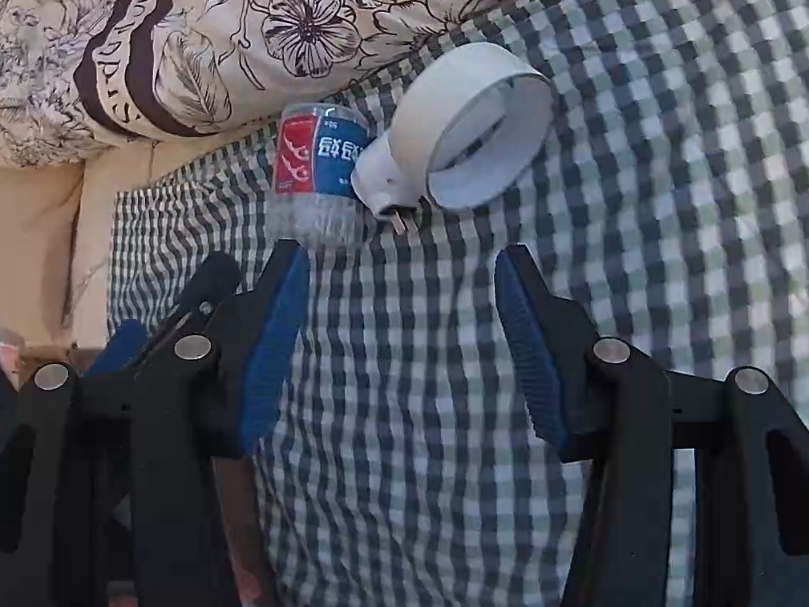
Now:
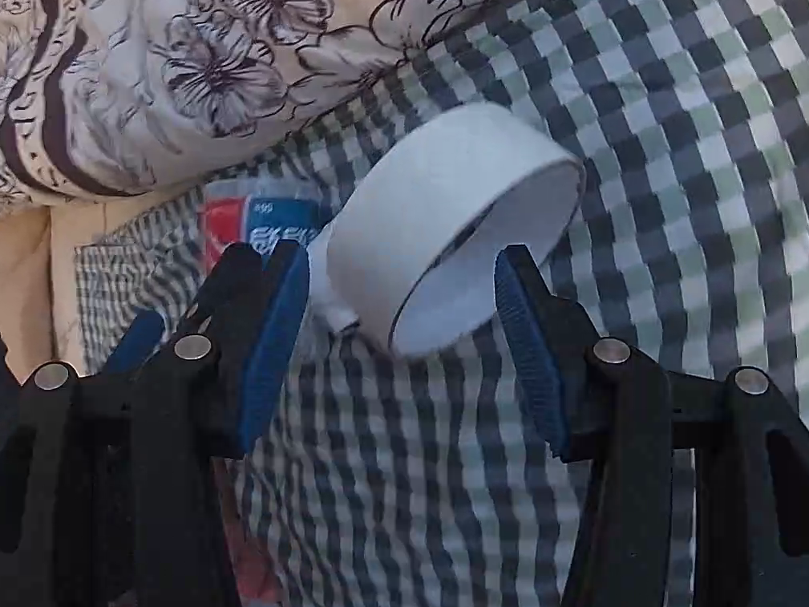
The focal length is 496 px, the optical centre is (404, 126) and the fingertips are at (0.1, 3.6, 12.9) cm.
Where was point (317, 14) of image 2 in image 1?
out of view
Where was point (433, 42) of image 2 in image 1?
[465, 19]
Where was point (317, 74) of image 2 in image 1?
[384, 33]
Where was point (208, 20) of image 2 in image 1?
out of view
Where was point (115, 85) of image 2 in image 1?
[210, 35]
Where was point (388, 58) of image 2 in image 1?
[434, 27]
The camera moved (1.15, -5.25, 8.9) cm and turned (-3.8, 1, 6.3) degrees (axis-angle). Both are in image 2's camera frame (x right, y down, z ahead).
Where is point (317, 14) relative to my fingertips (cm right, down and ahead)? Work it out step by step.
In image 1: out of view, so can't triangulate
Depth by eye ≈ 18.2 cm
Right of the camera = (x - centre x) · depth / focal length = (317 - 404) · 18.2 / 496 = -3.2 cm
Down from the camera = (y - centre y) · depth / focal length = (14 - 126) · 18.2 / 496 = -4.1 cm
Offset = (right, down, depth) - fingertips = (-3.2, -4.1, 18.2) - (0.1, 3.6, 12.9) = (-3.3, -7.7, 5.3) cm
If I closed now, would that point be between the fingertips? no
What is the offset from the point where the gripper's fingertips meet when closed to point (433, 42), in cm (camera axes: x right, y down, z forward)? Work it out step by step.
In image 1: (465, 19)
Lens distortion: small
Corrected for the turn = (465, 19) rotated by (3.8, -1, -6.3) degrees = (443, -21)
Parallax in y = -21 - 42 = -63 px
Pixels from centre = -21 - 126 = -147 px
Depth = (focal length · move down - pixels from centre · move ahead) / parallax = (496 · (-5.25) - (-147) · 8.9) / (-63) = (-2604 - (-1308.3)) / (-63) = -1295.7 / (-63) = 20.6 cm
Right of the camera = (x - centre x) · depth / focal length = (433 - 404) · 20.6 / 496 = 1.2 cm
Down from the camera = (y - centre y) · depth / focal length = (42 - 126) · 20.6 / 496 = -3.5 cm
Offset = (right, down, depth) - fingertips = (1.2, -3.5, 20.6) - (0.1, 3.6, 12.9) = (1.1, -7.1, 7.7) cm
If I closed now, would that point be between the fingertips? no
